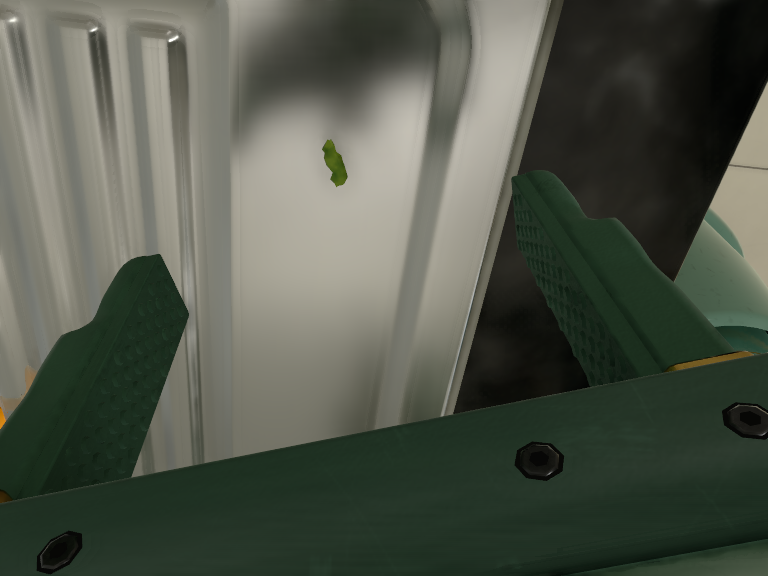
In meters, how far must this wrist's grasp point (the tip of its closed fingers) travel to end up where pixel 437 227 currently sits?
0.070

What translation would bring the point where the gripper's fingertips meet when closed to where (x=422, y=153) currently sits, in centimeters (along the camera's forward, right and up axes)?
(5.1, 2.4, 3.6)

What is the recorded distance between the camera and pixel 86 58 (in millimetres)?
181

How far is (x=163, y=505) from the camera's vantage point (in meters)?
0.064

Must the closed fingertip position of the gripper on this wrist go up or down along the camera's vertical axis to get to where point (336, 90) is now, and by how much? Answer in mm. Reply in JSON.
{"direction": "up", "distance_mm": 53}

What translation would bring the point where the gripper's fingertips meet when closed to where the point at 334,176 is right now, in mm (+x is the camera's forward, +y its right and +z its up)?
(51, -6, 28)

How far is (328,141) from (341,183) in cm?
1.5

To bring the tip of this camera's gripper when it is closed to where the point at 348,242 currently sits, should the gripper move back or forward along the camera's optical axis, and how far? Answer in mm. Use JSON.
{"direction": "forward", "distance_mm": 69}

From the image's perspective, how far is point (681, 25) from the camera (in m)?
0.183

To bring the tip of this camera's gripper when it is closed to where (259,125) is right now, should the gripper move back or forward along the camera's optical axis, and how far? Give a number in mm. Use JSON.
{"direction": "forward", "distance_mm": 43}

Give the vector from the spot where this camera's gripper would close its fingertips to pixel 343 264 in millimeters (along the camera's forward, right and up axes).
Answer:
(74, -5, -1)

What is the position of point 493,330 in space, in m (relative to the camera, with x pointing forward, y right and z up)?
(0.244, 0.045, -0.018)

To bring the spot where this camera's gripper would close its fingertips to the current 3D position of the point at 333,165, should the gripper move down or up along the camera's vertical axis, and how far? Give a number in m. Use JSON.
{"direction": "up", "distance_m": 0.031}

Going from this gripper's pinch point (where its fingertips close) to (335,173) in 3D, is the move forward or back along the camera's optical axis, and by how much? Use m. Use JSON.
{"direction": "forward", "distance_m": 0.051}

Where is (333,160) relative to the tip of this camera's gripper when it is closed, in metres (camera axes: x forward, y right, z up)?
(0.048, -0.006, 0.033)

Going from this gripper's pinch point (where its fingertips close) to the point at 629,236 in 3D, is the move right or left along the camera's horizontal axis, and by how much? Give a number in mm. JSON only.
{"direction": "right", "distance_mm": 57}

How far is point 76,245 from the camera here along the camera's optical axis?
0.715 feet

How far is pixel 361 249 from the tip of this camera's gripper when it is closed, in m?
0.071
